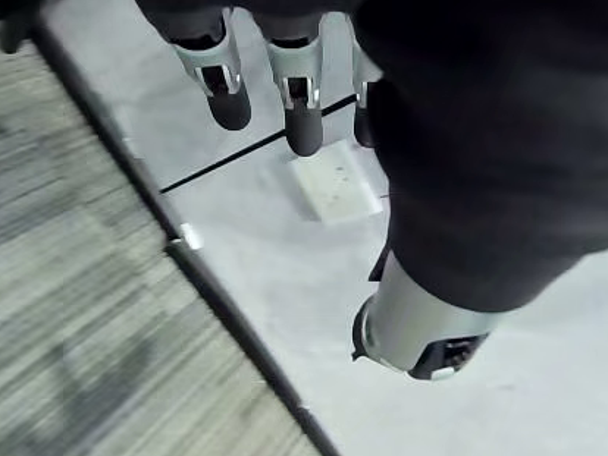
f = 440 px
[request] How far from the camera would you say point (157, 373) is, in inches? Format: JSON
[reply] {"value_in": 26.5}
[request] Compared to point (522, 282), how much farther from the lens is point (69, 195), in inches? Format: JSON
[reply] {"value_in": 22.5}
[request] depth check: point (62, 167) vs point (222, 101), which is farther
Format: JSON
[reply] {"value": "point (62, 167)"}
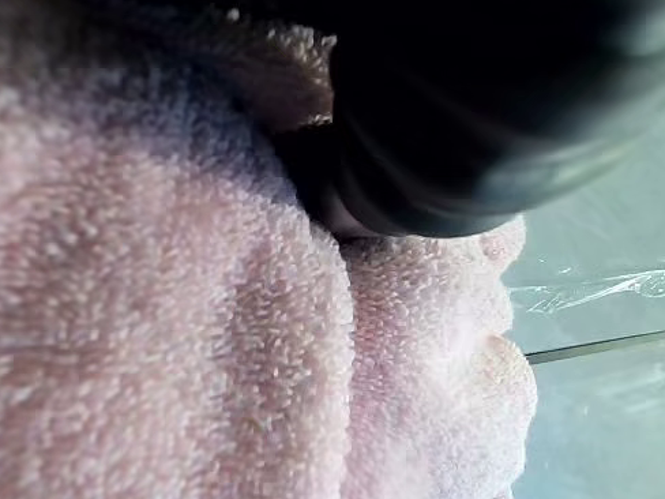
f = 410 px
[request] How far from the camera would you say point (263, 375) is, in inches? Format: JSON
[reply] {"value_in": 2.8}
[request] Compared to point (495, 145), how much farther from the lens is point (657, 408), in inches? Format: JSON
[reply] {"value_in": 7.9}
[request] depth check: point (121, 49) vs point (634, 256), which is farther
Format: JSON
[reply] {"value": "point (634, 256)"}
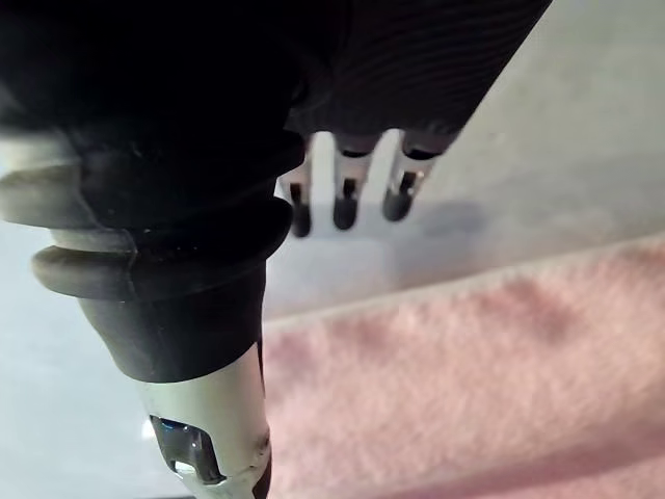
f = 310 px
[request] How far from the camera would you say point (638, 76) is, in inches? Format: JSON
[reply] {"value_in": 8.5}
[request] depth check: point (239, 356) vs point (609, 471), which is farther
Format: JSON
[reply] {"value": "point (609, 471)"}
